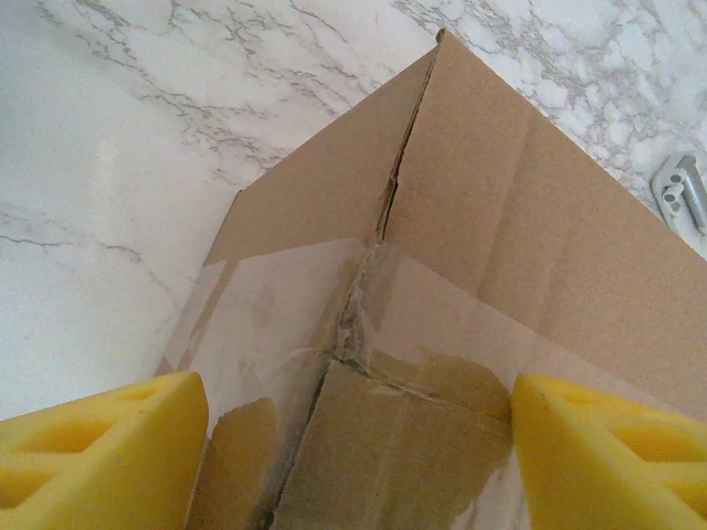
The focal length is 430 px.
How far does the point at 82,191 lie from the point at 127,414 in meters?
0.160

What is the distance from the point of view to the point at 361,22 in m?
0.270

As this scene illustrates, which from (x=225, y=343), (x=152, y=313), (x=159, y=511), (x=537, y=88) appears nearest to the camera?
(x=159, y=511)

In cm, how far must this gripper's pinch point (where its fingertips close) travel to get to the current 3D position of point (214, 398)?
3.8

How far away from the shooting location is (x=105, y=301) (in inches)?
7.74

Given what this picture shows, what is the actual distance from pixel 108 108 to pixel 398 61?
17.6cm

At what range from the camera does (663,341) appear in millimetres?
117

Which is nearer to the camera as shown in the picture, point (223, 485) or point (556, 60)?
point (223, 485)

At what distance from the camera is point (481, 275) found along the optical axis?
0.283ft

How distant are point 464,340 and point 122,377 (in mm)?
176

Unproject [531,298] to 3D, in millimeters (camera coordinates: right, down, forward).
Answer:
(39, 8, 93)

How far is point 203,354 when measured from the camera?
13.7 centimetres

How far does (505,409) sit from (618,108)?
1.363 feet

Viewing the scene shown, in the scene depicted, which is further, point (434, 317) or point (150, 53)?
point (150, 53)

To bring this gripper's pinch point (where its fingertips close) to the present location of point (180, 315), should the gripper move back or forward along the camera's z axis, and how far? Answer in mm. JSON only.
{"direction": "forward", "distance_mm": 116}

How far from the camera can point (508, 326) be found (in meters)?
0.089

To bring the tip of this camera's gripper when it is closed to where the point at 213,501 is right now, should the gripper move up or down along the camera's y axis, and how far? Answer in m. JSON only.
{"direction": "down", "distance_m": 0.017}

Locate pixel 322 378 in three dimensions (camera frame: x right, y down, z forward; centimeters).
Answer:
(-0.5, 1.9, 7.1)

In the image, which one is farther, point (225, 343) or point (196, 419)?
point (225, 343)

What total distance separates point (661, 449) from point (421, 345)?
41mm

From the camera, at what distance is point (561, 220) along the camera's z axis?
0.098 meters

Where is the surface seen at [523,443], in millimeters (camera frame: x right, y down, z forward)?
(35, 37, 88)

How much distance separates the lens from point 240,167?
229mm

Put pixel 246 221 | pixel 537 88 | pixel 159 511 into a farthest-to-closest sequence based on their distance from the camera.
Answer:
pixel 537 88 > pixel 246 221 > pixel 159 511

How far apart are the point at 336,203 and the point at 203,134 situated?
0.512ft

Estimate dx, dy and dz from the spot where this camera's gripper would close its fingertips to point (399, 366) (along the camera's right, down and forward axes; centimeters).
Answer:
(0.8, -1.1, -1.8)

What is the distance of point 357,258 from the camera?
0.245ft
